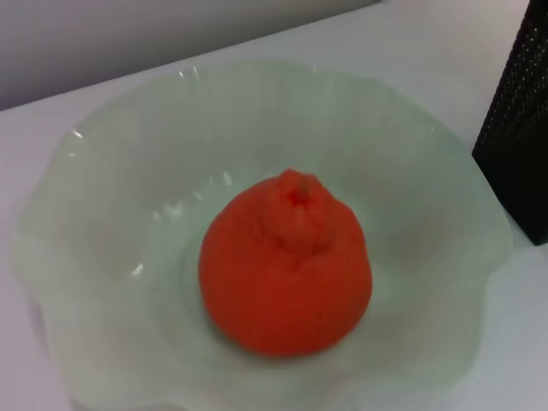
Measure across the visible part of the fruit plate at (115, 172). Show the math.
Real size: about 21.4 cm
Edge pixels: (36, 186), (484, 317)
Apparent size = sqrt((484 - 36)^2 + (317 - 186)^2) = 467 px
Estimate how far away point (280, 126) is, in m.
0.342
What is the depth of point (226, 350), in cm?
28.1
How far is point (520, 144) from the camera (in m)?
0.316
